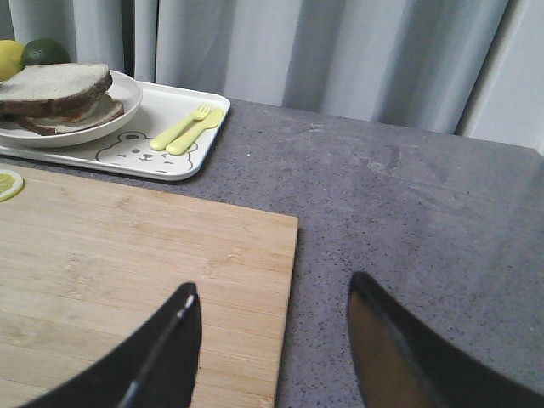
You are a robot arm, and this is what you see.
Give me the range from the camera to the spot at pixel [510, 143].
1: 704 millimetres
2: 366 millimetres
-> 1
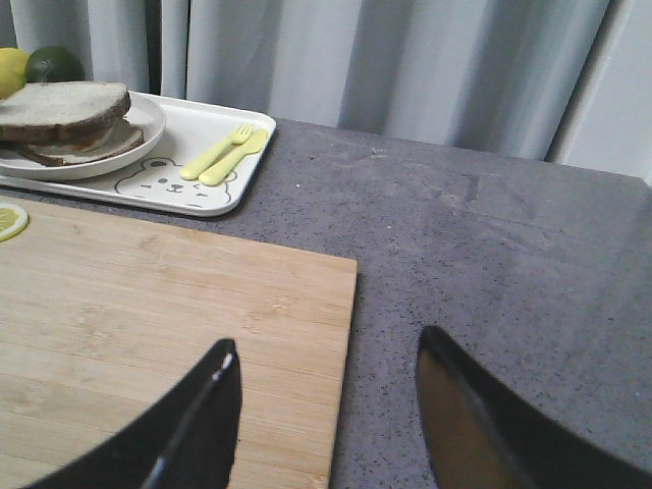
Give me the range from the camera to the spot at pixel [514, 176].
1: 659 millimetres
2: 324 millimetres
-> 1
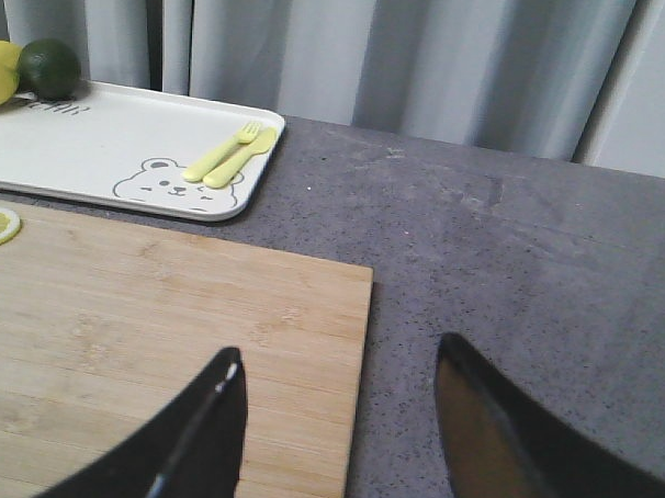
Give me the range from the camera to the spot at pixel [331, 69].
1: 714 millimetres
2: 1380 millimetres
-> 1
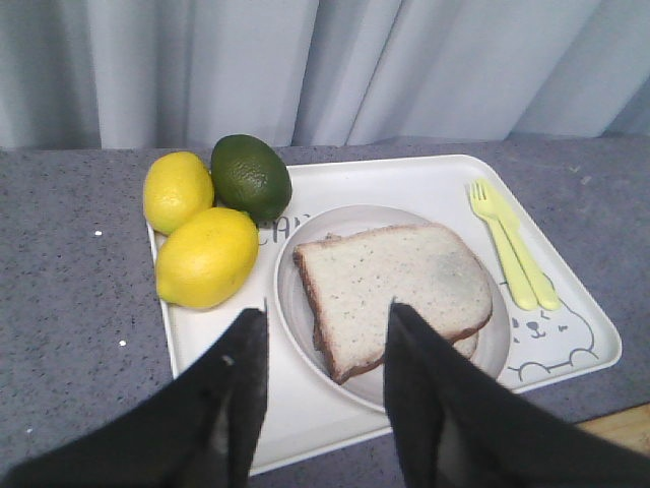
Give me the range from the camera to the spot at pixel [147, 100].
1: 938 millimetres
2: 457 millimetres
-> 2
